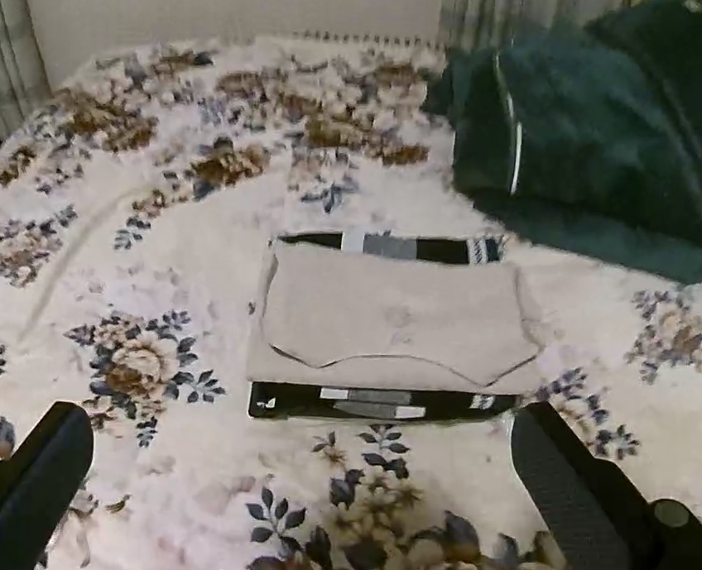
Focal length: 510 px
Depth reading at pixel (165, 353) in centimeters?
57.2

How far is pixel (543, 146) from where the picture was taken in centimeters?
70.4

How far back from pixel (463, 342) is pixel (571, 291) along the optical axis in centimeters?
22.6

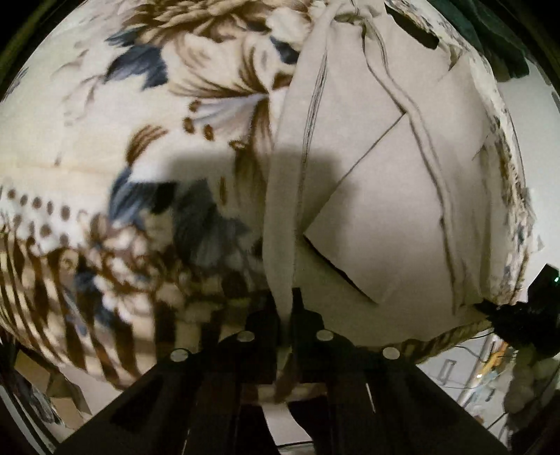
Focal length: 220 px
Depth reading at pixel (262, 158) in centimeters?
13.0

How far is pixel (209, 249) from where the picture was taken in centimeters?
12.4

